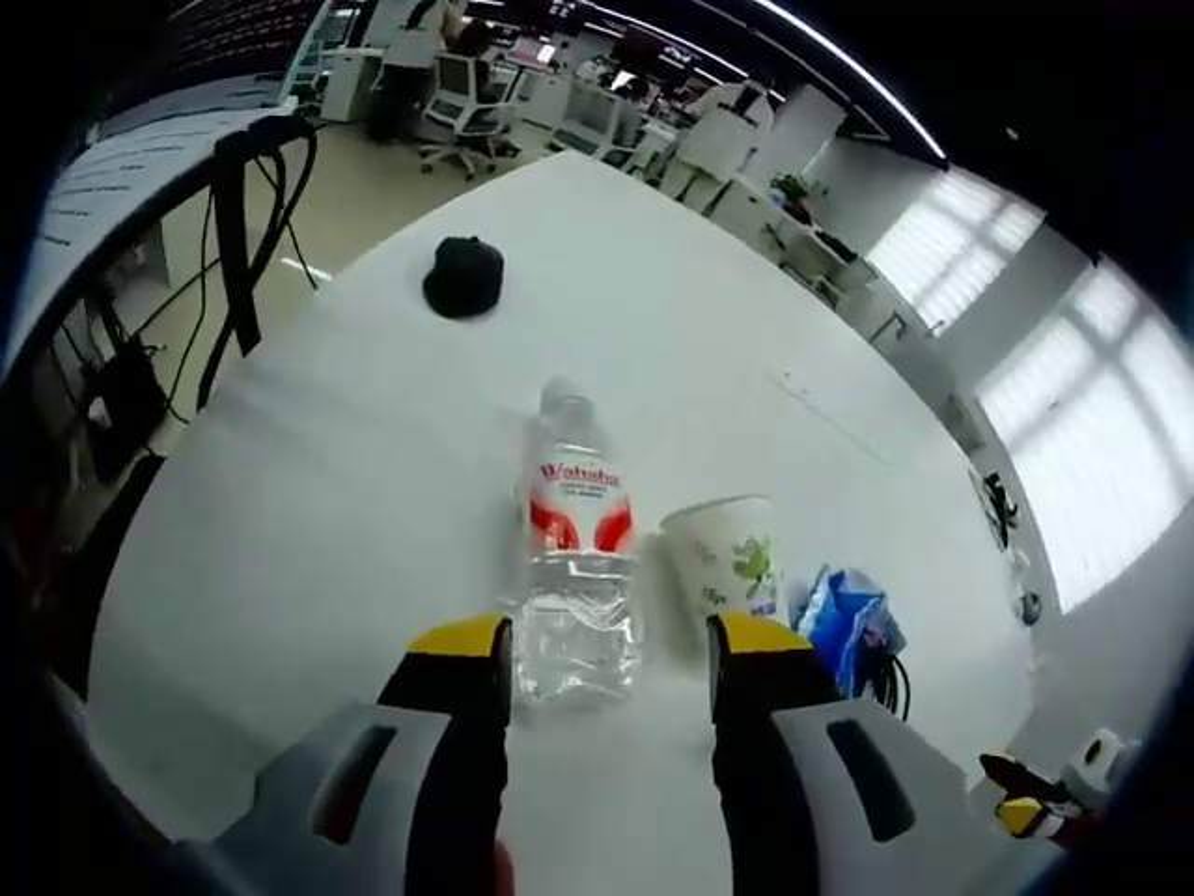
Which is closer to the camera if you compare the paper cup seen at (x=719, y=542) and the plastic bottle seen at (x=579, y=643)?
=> The plastic bottle.
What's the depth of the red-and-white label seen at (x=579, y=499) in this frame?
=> 0.170 m.
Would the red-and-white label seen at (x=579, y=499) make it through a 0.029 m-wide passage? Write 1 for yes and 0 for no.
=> 0
